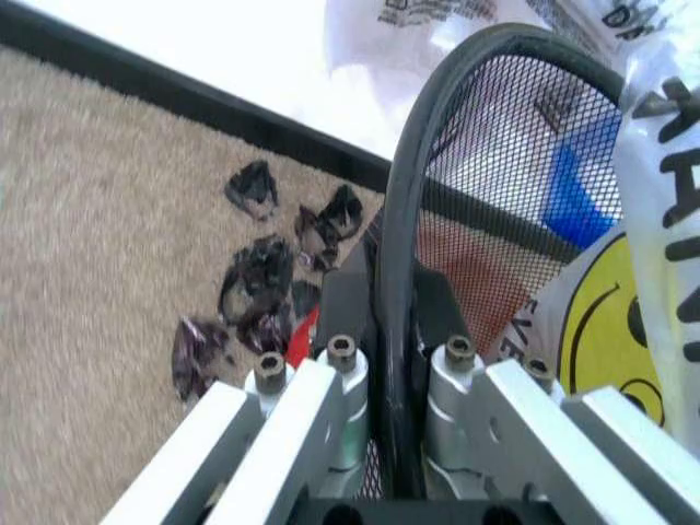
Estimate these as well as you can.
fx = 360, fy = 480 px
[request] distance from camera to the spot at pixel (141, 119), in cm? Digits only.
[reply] 40
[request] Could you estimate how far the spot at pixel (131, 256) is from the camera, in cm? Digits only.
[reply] 36
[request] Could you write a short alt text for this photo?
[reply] A gripper with white metal arms and a black mesh loop hovers over crumpled dark scraps on beige carpet, beside printed plastic bags.
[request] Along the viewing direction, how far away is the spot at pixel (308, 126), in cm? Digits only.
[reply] 43
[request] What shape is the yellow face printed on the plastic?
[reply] The yellow face looks round, though only part of it is in view.
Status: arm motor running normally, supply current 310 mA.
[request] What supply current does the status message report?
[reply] 310 mA
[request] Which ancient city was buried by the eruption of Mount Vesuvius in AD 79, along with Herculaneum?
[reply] Pompeii
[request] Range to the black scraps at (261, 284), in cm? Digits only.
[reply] 41
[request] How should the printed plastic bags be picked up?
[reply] Gently pinch a loose fold
